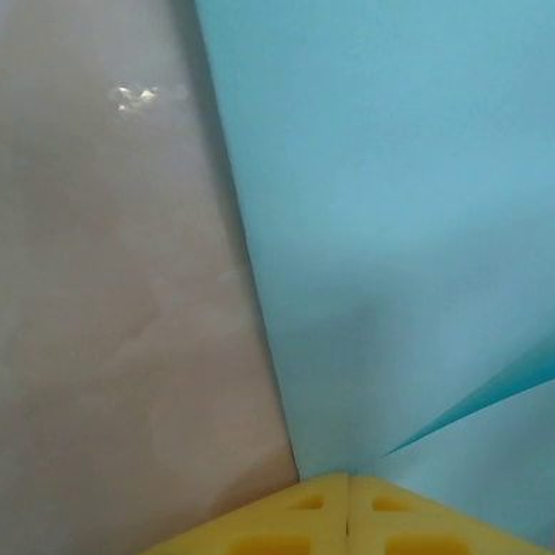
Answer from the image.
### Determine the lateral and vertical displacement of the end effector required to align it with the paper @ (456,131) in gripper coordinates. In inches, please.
0.6 inches right, then 2.3 inches up

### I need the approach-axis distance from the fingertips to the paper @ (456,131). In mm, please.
around 14 millimeters

